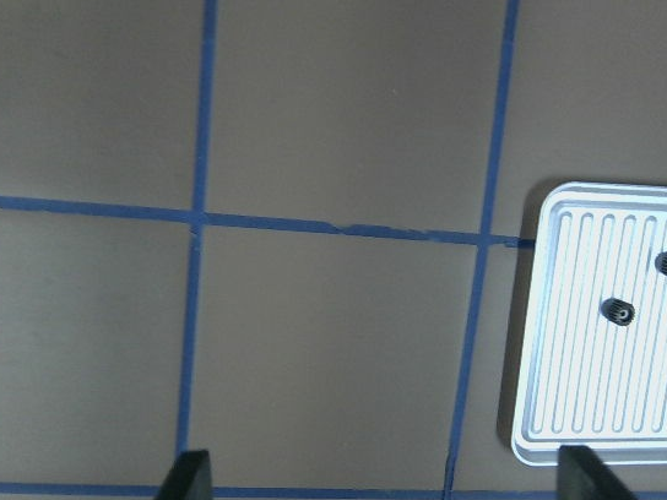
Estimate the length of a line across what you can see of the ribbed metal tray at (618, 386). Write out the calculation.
Physical span: about 24.7 cm
Edge pixels: (612, 462), (636, 186)
Apparent span = sqrt((636 - 612)^2 + (462 - 186)^2) = 277 px
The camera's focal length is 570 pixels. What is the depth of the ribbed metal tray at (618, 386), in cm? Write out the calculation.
Distance = focal length * physical span / apparent span = 570 * 24.7 / 277 = 50.8 cm
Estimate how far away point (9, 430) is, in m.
0.453
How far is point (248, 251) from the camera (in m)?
0.445
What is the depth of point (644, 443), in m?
0.511
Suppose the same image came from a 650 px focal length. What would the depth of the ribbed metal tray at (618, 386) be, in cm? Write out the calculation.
Distance = focal length * physical span / apparent span = 650 * 24.7 / 277 = 58.0 cm
